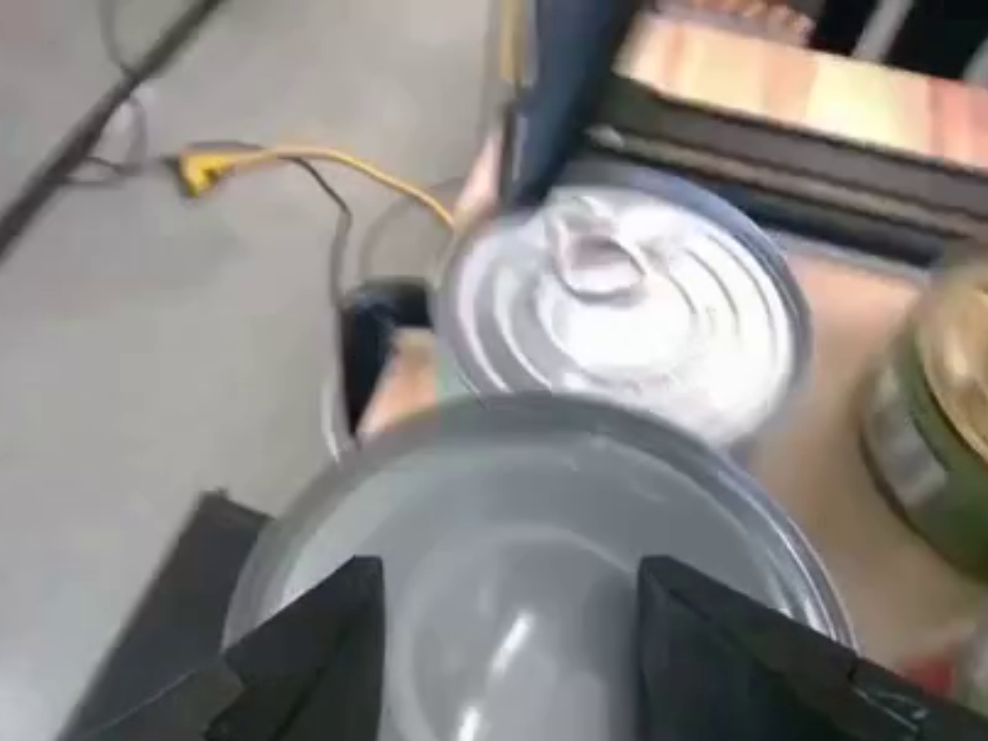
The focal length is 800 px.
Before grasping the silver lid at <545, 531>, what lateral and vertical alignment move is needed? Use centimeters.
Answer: right: 0.4 cm; up: 0.7 cm
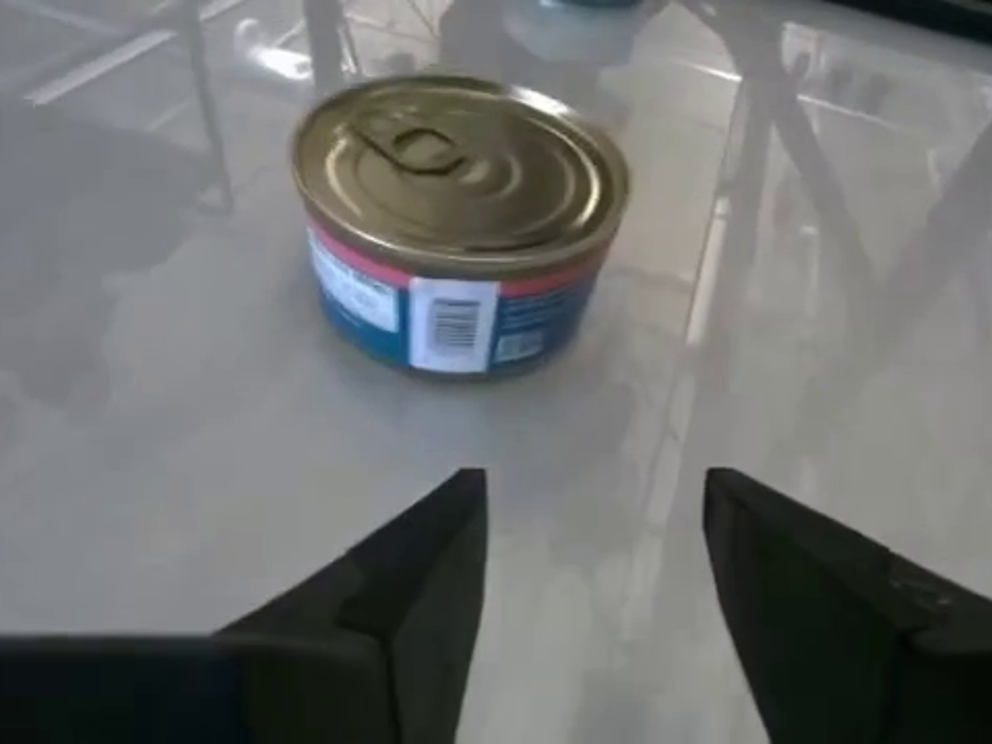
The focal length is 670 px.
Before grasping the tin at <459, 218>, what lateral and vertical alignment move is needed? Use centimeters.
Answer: left: 2.8 cm; up: 3.8 cm
